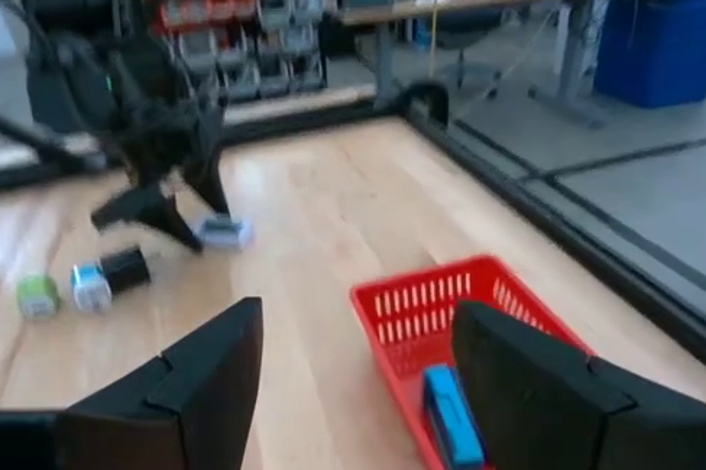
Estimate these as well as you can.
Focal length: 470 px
1. What's the left-right separation from the fingertips to the red basket at [402, 304]? Measure in millimetres. Answer in a sentence.
Compared with the fingertips, the red basket at [402, 304] sits off to the side by 56 mm right.
2. The red basket at [402, 304]: how far in front of the fingers, along the direction the hand points? Measure in millimetres. Answer in a sentence.
The approach depth from the fingertips to the red basket at [402, 304] is about 204 mm.
3. lateral delta fingertips to the small blue block at [444, 399]
Measure in millimetres. Answer in a sentence.
The lateral move that lines the hand up with the small blue block at [444, 399] is 67 mm right.
4. What's the depth of the small blue block at [444, 399] in this frame? Measure in millimetres. Answer in a sentence.
In camera coordinates, the small blue block at [444, 399] has a depth of 269 mm.
5. Identify whether the end effector should move up or down in the wrist image to point at the small blue block at [444, 399]. Answer in a sentence.
To point straight at the small blue block at [444, 399], the robot's hand shifts in its camera picture down.
